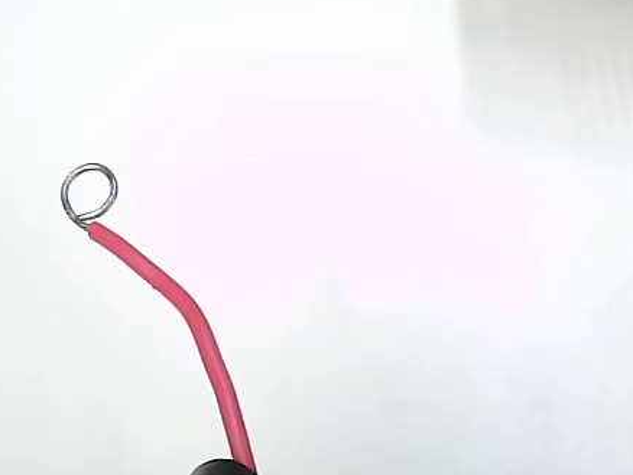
How far back from the lens is the point at x=479, y=276?
26 cm.
How far does the point at x=448, y=270 lie from the point of view of this shot?
26 cm.
depth of the point at x=557, y=198
27 cm.
distance from camera to the point at x=101, y=101?
29 cm.
Is the point at x=31, y=211 less than 10 cm out from the lens? Return a boolean.
False
In this picture, how far from the camera is the point at x=181, y=244?
27 cm.
